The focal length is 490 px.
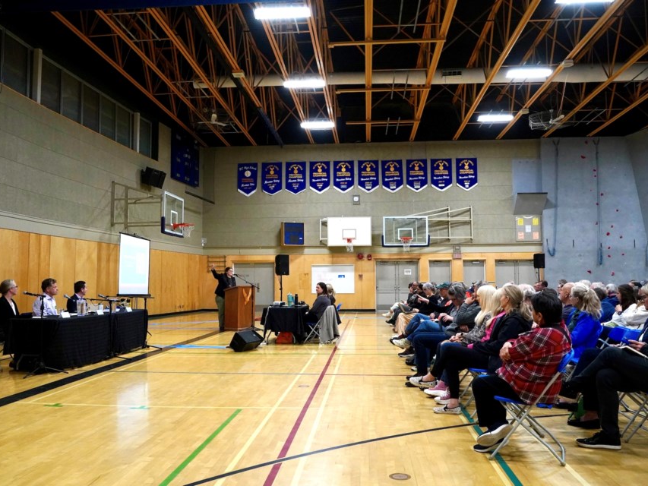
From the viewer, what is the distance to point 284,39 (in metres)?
12.5

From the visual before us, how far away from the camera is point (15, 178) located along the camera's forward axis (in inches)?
407

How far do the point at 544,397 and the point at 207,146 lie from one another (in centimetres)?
1867

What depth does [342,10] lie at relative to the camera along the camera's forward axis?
1233 centimetres

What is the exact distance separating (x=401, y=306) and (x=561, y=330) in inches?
346

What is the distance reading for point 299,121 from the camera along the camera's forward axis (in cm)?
1840

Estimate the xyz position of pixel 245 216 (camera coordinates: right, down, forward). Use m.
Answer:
(-3.21, -1.11, 20.01)

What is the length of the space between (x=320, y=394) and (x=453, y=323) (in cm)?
180

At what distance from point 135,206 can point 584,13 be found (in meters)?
13.2

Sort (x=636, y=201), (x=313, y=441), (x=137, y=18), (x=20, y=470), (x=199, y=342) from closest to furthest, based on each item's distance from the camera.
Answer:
(x=20, y=470)
(x=313, y=441)
(x=199, y=342)
(x=137, y=18)
(x=636, y=201)

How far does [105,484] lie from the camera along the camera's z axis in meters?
2.90

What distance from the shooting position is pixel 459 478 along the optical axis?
3.04 m

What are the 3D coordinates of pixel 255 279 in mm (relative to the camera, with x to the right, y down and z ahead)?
(-2824, 1519, 20133)

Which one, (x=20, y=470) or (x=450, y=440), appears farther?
(x=450, y=440)

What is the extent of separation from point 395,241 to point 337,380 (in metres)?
13.4

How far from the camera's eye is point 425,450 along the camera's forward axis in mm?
3560

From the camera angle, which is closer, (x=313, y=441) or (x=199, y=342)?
(x=313, y=441)

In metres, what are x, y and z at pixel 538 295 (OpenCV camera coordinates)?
(1.52, 0.37, 3.52)

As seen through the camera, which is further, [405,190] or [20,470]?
[405,190]

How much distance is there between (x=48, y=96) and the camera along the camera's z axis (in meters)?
11.6

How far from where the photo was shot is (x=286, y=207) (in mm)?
19902

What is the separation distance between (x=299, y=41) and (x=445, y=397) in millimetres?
11009

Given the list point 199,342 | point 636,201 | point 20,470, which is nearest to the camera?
point 20,470
